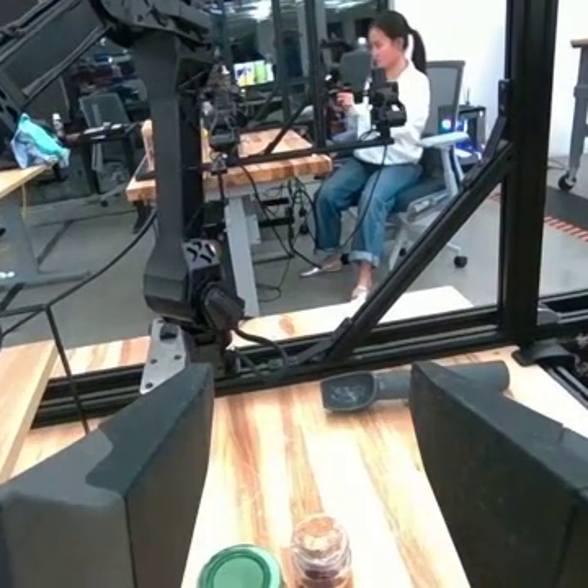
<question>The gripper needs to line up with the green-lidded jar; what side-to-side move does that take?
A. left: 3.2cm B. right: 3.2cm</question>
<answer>A</answer>
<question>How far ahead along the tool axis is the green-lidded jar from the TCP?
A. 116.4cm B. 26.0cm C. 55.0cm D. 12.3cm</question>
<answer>D</answer>
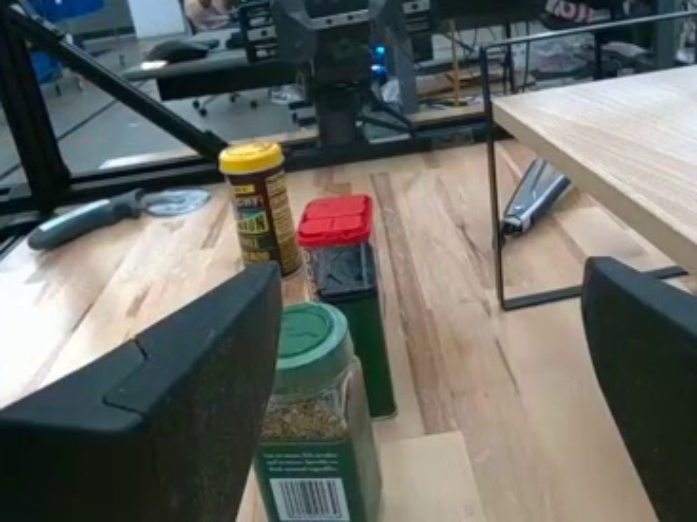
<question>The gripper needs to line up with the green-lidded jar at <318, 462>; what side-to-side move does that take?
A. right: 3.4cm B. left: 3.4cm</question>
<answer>B</answer>
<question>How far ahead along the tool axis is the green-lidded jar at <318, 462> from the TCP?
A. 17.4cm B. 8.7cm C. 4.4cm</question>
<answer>B</answer>
